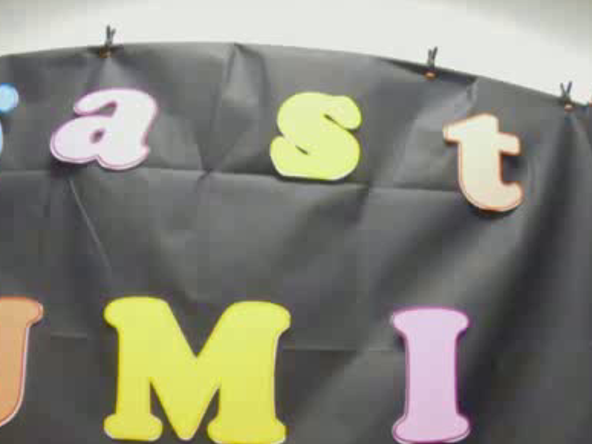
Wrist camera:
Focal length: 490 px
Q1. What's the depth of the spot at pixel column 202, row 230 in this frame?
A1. 0.981 meters

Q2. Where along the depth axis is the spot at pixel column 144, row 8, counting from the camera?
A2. 1.236 meters

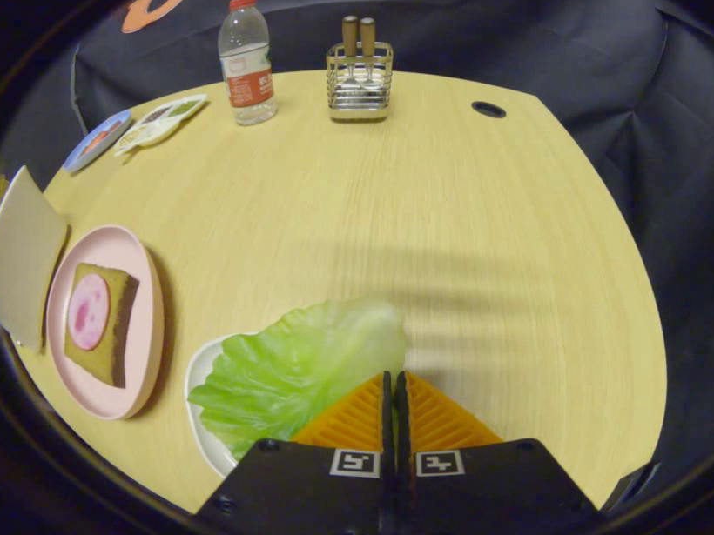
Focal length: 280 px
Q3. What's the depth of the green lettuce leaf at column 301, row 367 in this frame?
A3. 0.158 meters

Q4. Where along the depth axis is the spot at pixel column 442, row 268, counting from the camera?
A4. 0.195 meters

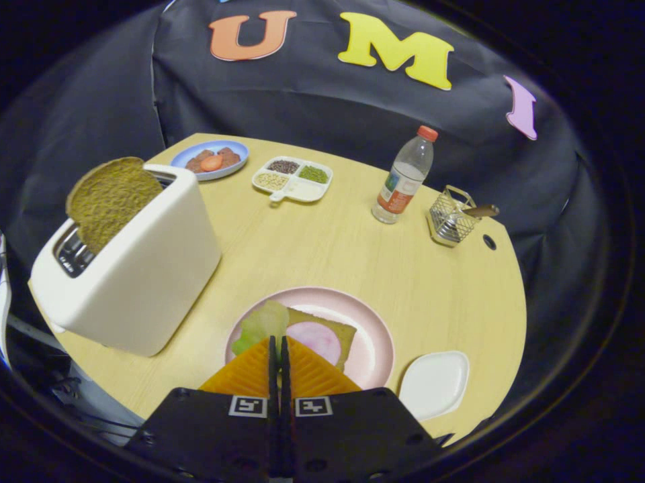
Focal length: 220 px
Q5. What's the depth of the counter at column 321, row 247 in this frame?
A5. 0.358 meters

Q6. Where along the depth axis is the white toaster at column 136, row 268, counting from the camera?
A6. 0.126 meters

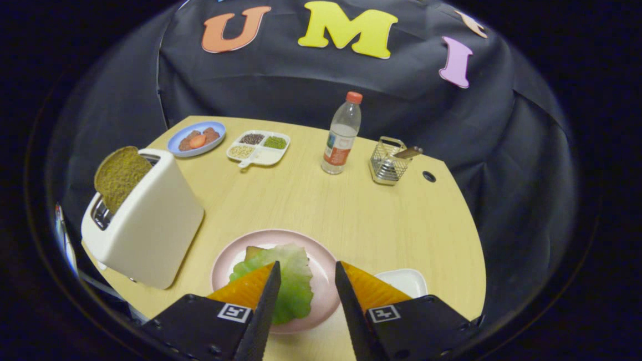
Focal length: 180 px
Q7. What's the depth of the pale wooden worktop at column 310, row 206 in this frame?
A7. 0.372 meters

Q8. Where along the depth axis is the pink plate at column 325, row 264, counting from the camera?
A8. 0.260 meters

